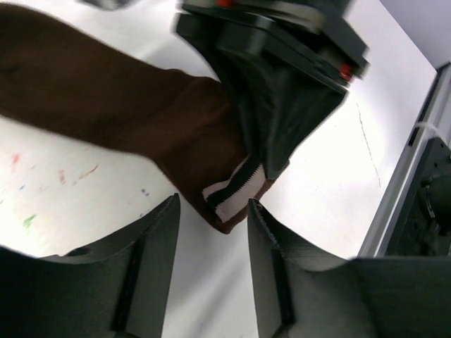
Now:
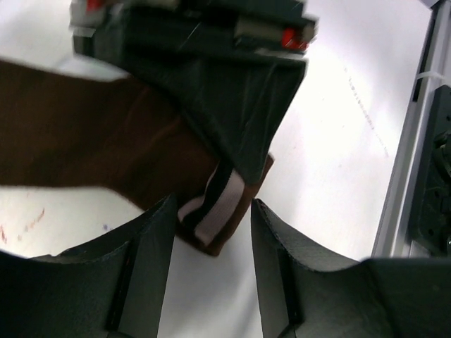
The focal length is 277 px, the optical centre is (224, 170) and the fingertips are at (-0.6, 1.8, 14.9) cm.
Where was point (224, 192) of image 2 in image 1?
[249, 181]
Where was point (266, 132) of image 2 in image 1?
[296, 139]
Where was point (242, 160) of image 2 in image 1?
[272, 157]
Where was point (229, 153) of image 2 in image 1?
[268, 148]
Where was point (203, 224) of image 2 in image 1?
[224, 205]
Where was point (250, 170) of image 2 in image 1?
[273, 168]
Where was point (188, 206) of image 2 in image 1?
[213, 187]
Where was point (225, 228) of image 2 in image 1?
[240, 212]
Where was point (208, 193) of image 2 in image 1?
[233, 179]
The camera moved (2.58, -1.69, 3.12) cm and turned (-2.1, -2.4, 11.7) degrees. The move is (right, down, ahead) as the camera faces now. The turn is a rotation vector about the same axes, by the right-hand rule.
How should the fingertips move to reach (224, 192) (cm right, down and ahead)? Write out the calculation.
Same point in image 1: (249, 181)
Lens distortion: small
Corrected for the turn = (249, 181) rotated by (2.1, 2.4, -11.7) degrees = (261, 164)
Parallax in x = 261 - 224 = 37 px
Pixels from centre = 261 - 224 = 37 px
Depth = (focal length × move right - pixels from centre × move ahead) / parallax = (277 × 2.58 - 37 × 3.12) / 37 = (714.66 - 115.44) / 37 = 599.22 / 37 = 16.2 cm
Right of the camera = (x - centre x) × depth / focal length = (224 - 224) × 16.2 / 277 = 0.0 cm
Down from the camera = (y - centre y) × depth / focal length = (192 - 170) × 16.2 / 277 = 1.3 cm
Offset = (right, down, depth) - fingertips = (0.0, 1.3, 16.2) - (-0.6, 1.8, 14.9) = (0.6, -0.5, 1.3) cm
If I closed now, would that point be between the fingertips? maybe
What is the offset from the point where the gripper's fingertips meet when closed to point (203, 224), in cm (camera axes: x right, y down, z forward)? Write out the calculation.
Same point in image 1: (224, 205)
Lens distortion: small
Corrected for the turn = (224, 205) rotated by (2.1, 2.4, -11.7) degrees = (242, 193)
Parallax in x = 242 - 203 = 39 px
Pixels from centre = 242 - 224 = 18 px
Depth = (focal length × move right - pixels from centre × move ahead) / parallax = (277 × 2.58 - 18 × 3.12) / 39 = (714.66 - 56.16) / 39 = 658.5 / 39 = 16.9 cm
Right of the camera = (x - centre x) × depth / focal length = (203 - 224) × 16.9 / 277 = -1.3 cm
Down from the camera = (y - centre y) × depth / focal length = (224 - 170) × 16.9 / 277 = 3.3 cm
Offset = (right, down, depth) - fingertips = (-1.3, 3.3, 16.9) - (-0.6, 1.8, 14.9) = (-0.7, 1.5, 2.0) cm
If I closed now, would that point be between the fingertips? no
